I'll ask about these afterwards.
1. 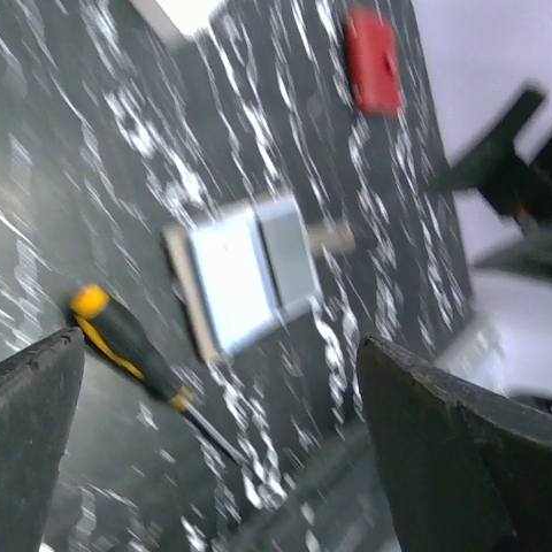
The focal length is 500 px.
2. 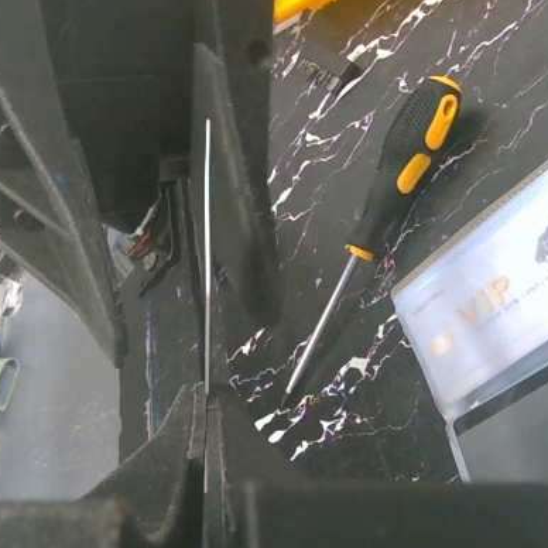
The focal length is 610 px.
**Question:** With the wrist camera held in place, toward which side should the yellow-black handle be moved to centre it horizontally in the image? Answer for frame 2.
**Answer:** left

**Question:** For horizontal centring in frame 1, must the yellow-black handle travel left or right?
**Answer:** right

